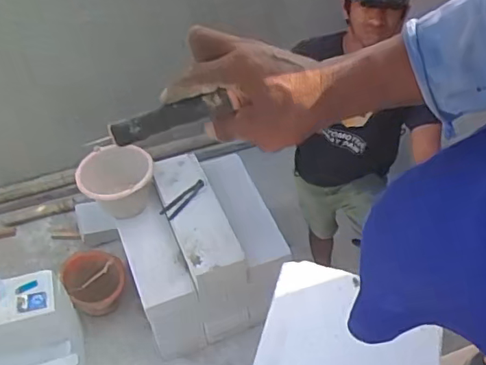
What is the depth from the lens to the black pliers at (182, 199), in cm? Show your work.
Opposite edges: (201, 179), (166, 215)
True size across the line of sight ≈ 17.3 cm
Size in pixels = √((201 − 166)² + (215 − 179)²) = 50 px
Focal length ≈ 540 px
Depth = focal length × true size / size in pixels = 540 × 17.3 / 50 = 186.8 cm
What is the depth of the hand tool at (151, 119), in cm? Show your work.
Opposite edges: (87, 144), (228, 96)
True size across the line of sight ≈ 11.6 cm
Size in pixels = √((228 − 87)² + (144 − 96)²) = 149 px
Depth = focal length × true size / size in pixels = 540 × 11.6 / 149 = 42.0 cm
